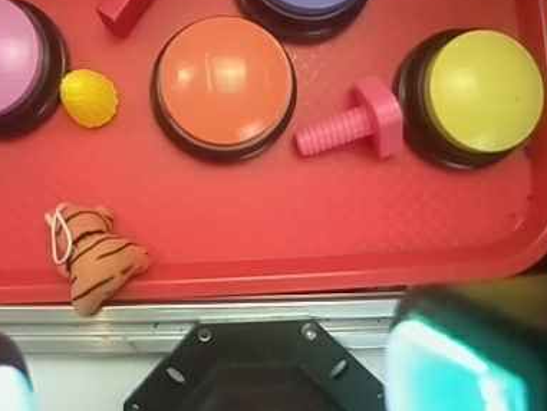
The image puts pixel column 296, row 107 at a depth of 29.6cm.
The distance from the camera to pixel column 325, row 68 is 29.9cm.
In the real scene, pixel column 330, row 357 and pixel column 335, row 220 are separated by 8.2cm, point to point.
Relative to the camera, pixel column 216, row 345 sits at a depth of 26.9cm.
